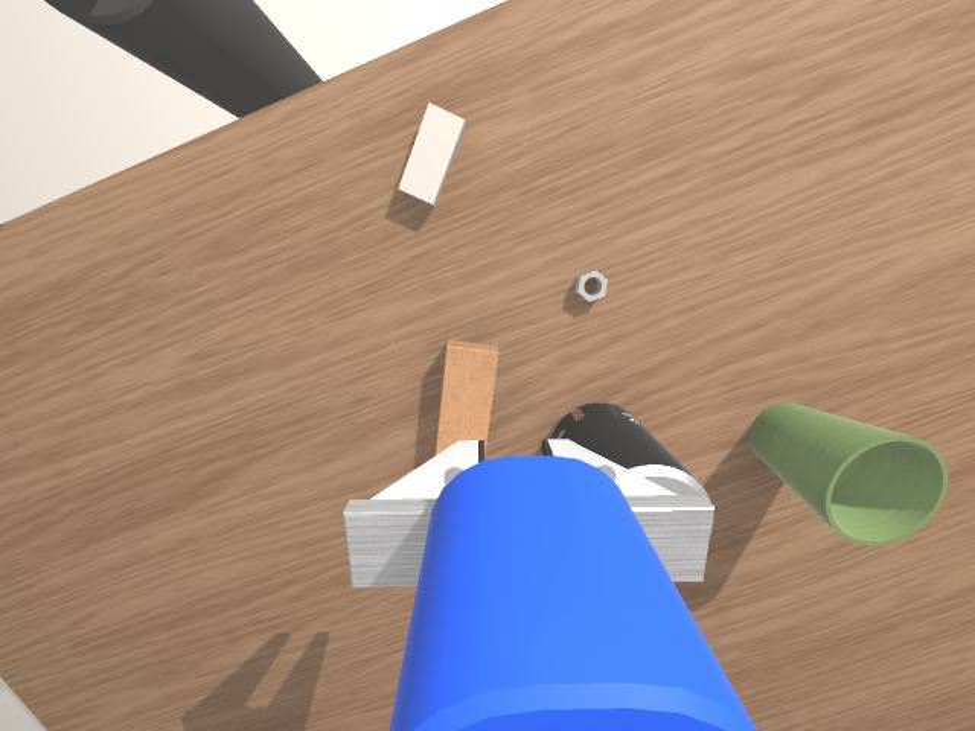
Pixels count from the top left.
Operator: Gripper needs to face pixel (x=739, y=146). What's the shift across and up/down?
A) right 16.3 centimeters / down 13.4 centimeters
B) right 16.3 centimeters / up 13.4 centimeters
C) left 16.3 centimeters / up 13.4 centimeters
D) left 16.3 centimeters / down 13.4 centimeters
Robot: B)
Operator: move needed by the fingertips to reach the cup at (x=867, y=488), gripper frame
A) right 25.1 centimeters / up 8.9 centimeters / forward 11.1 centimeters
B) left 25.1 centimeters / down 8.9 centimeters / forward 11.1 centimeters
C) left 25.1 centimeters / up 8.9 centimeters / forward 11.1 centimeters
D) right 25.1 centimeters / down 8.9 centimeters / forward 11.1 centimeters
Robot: D)
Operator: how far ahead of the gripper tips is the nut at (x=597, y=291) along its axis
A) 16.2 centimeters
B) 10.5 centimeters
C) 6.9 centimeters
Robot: A)
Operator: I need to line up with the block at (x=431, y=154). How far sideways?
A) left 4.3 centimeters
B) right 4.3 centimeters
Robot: A)
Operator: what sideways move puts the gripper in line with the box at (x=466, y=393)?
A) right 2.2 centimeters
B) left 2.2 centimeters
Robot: B)
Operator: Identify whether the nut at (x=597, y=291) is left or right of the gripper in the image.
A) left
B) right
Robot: B)
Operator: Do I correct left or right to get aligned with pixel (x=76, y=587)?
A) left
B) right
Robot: A)
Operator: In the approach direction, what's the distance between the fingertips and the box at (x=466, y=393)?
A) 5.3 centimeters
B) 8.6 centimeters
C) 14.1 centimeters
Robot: C)
